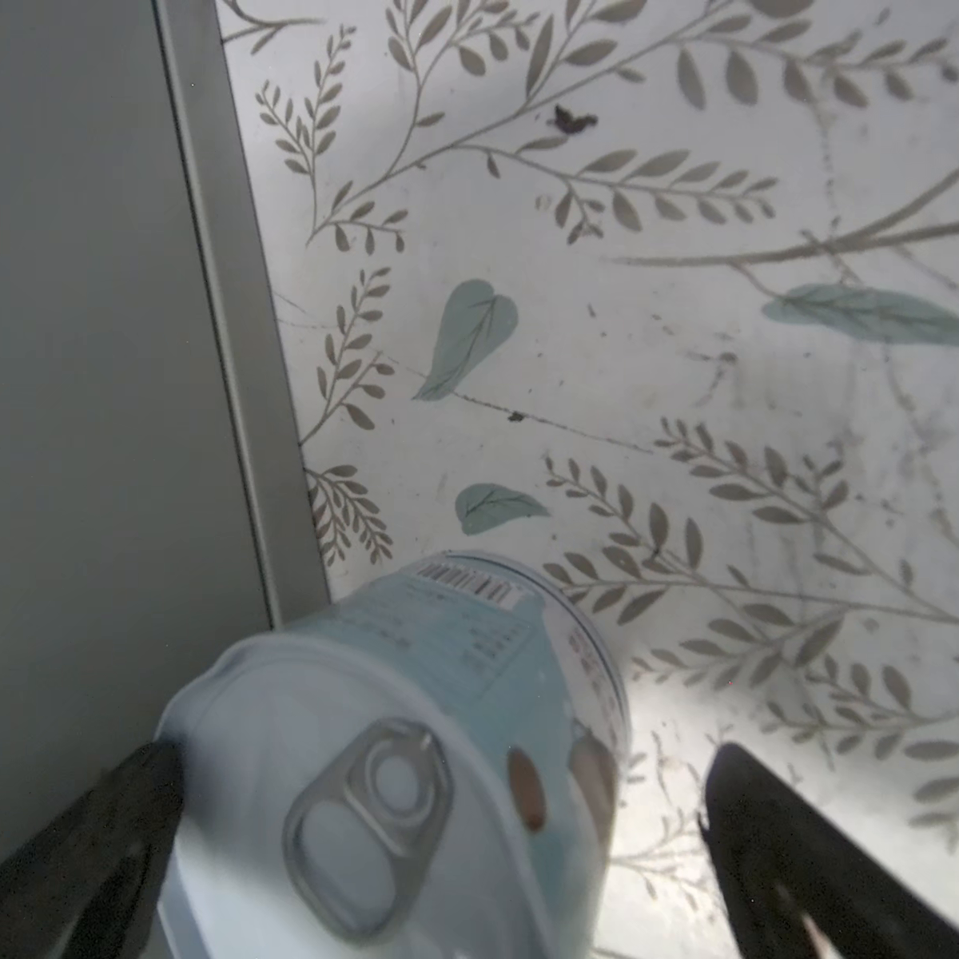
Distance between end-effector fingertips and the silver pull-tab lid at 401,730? Roughly 1.0in.
